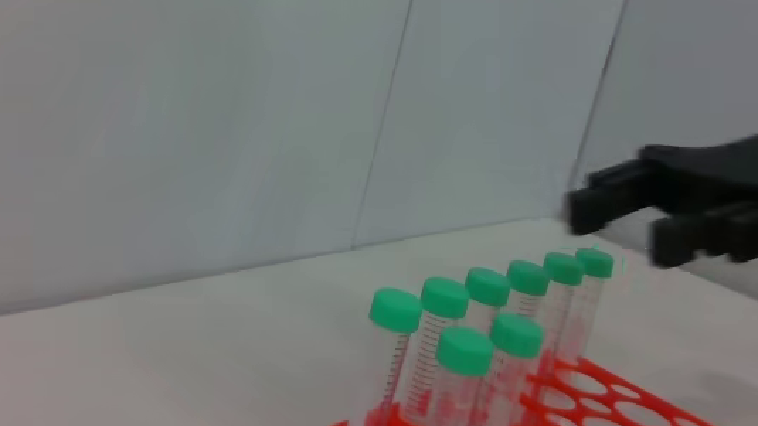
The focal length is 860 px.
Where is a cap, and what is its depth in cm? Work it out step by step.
Pixel: (464, 348)
Endpoints: (439, 342), (490, 359)
Size in pixels = sqrt((490 - 439)^2 + (359 - 342)^2) = 54 px
Actual size: about 2.0 cm
Depth = focal length * actual size / size in pixels = 860 * 2.0 / 54 = 31.9 cm
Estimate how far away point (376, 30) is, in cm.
68.3
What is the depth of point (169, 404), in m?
0.461
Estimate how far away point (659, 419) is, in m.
0.546
